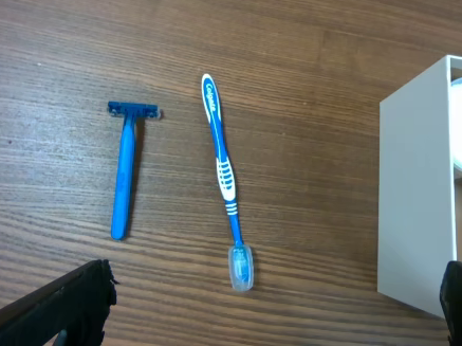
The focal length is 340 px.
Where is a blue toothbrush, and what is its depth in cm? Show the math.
Location: (241, 268)
Edges: (212, 80), (244, 290)
Size in the image = sqrt((244 - 212)^2 + (290 - 80)^2) = 212 px
Actual size ≈ 18.0 cm
Distance from the camera = focal length * actual size / size in the image = 340 * 18.0 / 212 = 28.9 cm
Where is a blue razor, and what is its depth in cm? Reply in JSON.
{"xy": [133, 111], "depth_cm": 28.6}
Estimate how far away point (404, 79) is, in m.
0.360
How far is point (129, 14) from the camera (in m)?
0.314
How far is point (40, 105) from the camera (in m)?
0.284
